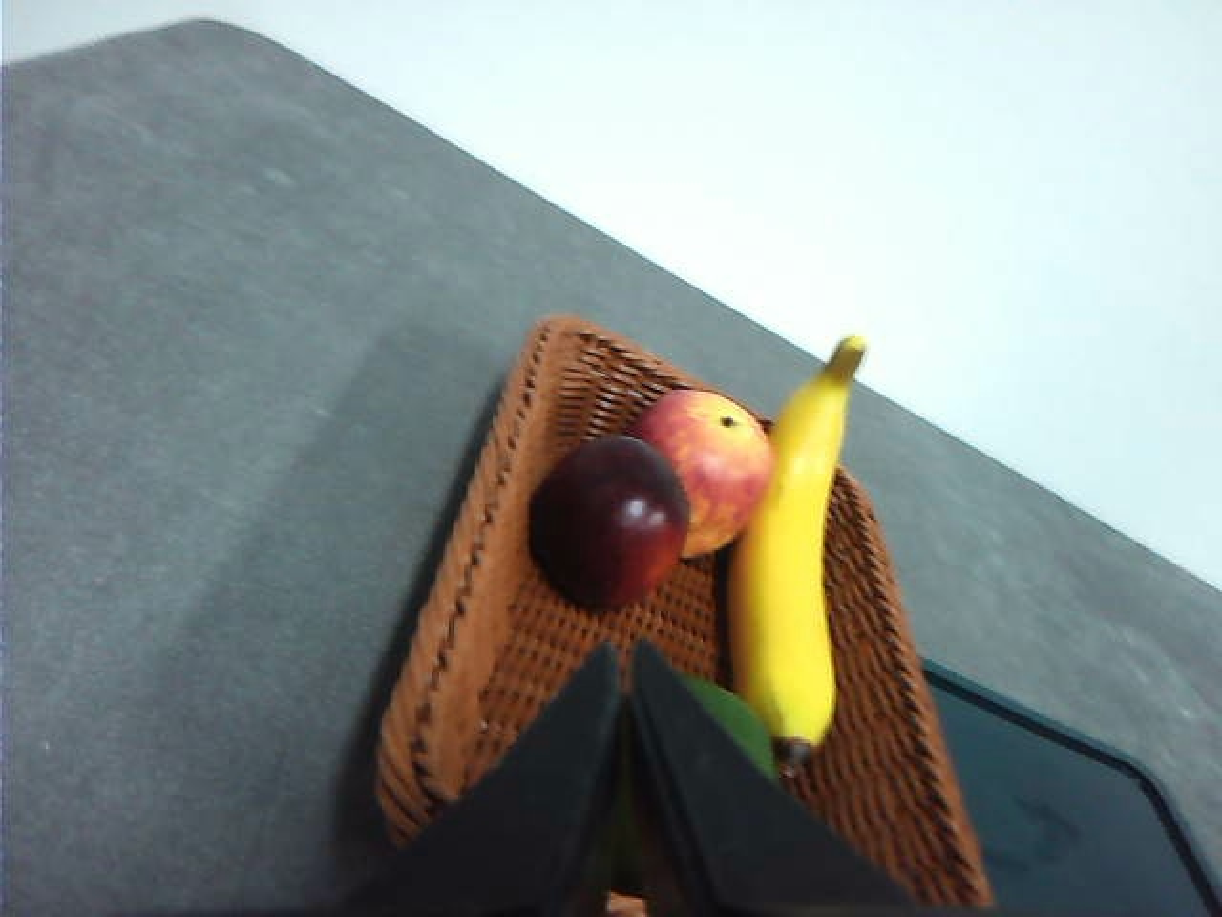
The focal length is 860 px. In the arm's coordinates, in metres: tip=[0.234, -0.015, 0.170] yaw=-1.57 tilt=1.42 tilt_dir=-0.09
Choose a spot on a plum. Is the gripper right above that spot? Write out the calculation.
Plum: at (608, 520)
Going straight down, the gripper lands: below the image
Offset right in the image ≈ 0.040 m
Offset up in the image ≈ 0.174 m
Image right, in the arm's axes = (cos(yaw), sin(yaw)) = (cos(-1.57), sin(-1.57)) = (0.001, -1.000)
Image up, in the arm's axes = (-sin(yaw), cos(yaw)) = (1.000, 0.001)
Move = offset right * image right + offset up * image up = 0.040 * (0.001, -1.000) + 0.174 * (1.000, 0.001) = (0.174, -0.040) m
Target = tip + move = (0.234, -0.015) + (0.174, -0.040) = (0.408, -0.055) m
Length of the move = sqrt(0.174^2 + (-0.040)^2) = 0.179 m
Lined up (within 0.02 m)? 0.179 >= 0.02, so no
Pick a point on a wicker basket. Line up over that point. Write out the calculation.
Wicker basket: at (478, 593)
Going straight down, the gripper lands: below the image
Offset right in the image ≈ -0.002 m
Offset up in the image ≈ 0.106 m
Image right, in the arm's axes = (cos(yaw), sin(yaw)) = (cos(-1.57), sin(-1.57)) = (0.001, -1.000)
Image up, in the arm's axes = (-sin(yaw), cos(yaw)) = (1.000, 0.001)
Move = offset right * image right + offset up * image up = -0.002 * (0.001, -1.000) + 0.106 * (1.000, 0.001) = (0.106, 0.002) m
Target = tip + move = (0.234, -0.015) + (0.106, 0.002) = (0.340, -0.013) m
Length of the move = sqrt(0.106^2 + 0.002^2) = 0.106 m
Lined up to begin with (within 0.02 m)? 0.106 >= 0.02, so no
